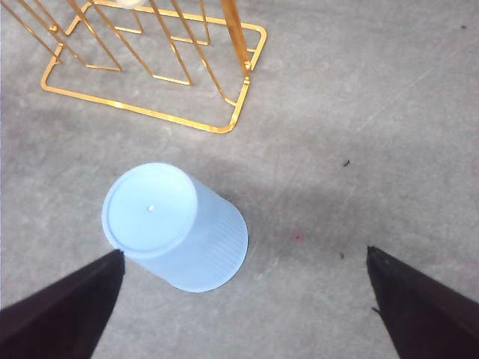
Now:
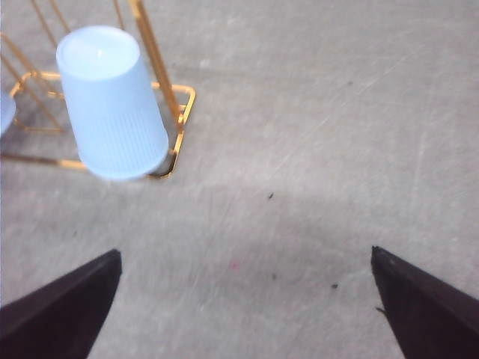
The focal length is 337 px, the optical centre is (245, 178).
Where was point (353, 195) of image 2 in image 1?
[450, 172]
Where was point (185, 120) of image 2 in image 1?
[253, 65]
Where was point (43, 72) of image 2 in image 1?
[105, 1]
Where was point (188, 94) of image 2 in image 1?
[258, 35]
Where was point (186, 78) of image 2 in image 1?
[258, 13]
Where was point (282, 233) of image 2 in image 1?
[356, 208]
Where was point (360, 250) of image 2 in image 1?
[450, 240]
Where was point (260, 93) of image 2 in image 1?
[345, 35]
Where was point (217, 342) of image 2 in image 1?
[273, 316]
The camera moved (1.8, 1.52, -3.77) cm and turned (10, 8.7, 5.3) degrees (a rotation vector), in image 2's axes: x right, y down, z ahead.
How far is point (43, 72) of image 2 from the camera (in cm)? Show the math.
In image 1: (105, 1)
Lens distortion: small
With the camera's turn undone = (105, 1) rotated by (-10, -8.7, -5.3) degrees = (40, 75)
Disparity in x = 40 - 43 = -3 px, too small to triangulate
Depth: about 45.0 cm
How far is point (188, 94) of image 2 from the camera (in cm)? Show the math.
In image 1: (258, 35)
Lens distortion: small
With the camera's turn undone = (258, 35) rotated by (-10, -8.7, -5.3) degrees = (197, 101)
Disparity in x = 197 - 188 = 9 px, too small to triangulate
Depth: about 41.9 cm
